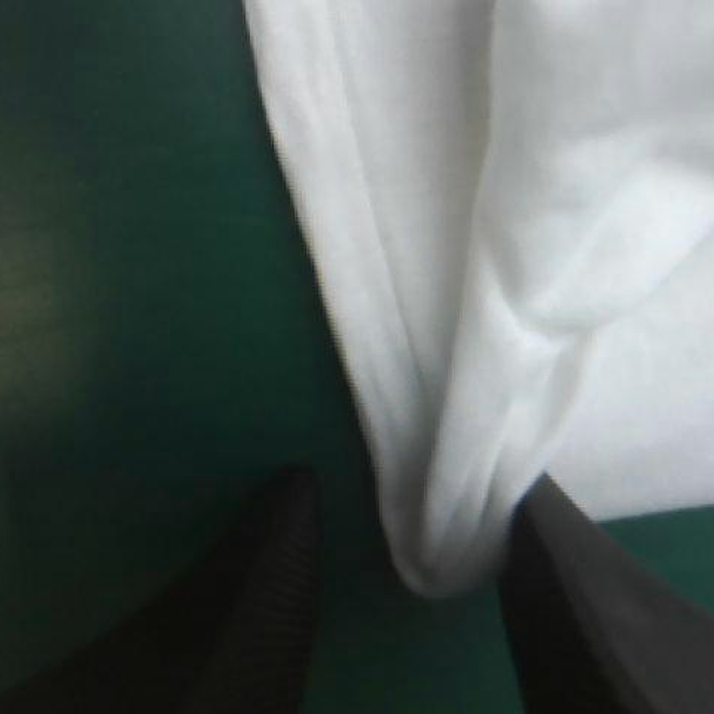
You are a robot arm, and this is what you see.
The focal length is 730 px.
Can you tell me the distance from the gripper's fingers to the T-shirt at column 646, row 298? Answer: 5.1 cm.
